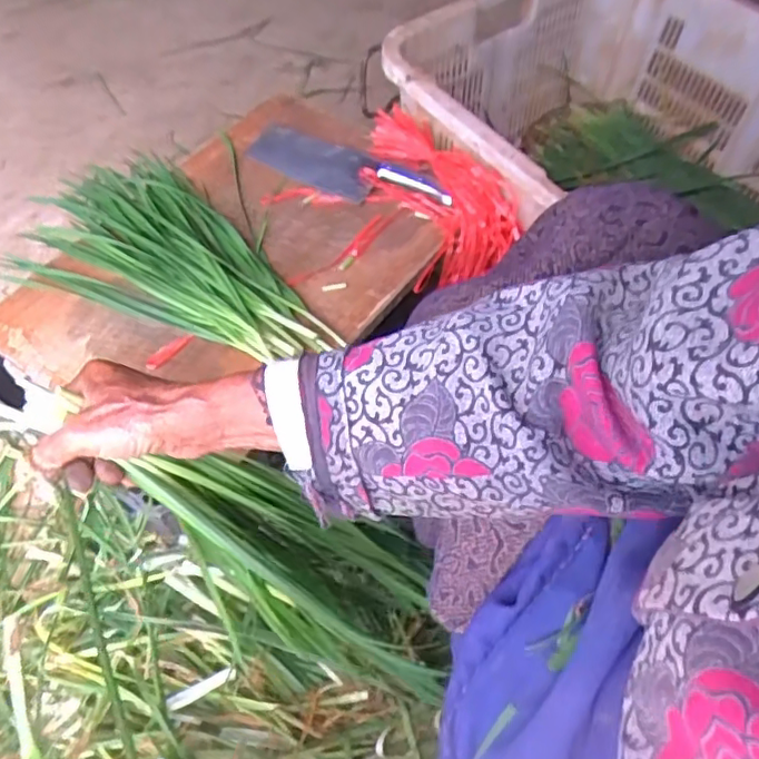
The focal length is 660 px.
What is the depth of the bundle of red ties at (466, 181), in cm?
82.6
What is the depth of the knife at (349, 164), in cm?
85.0
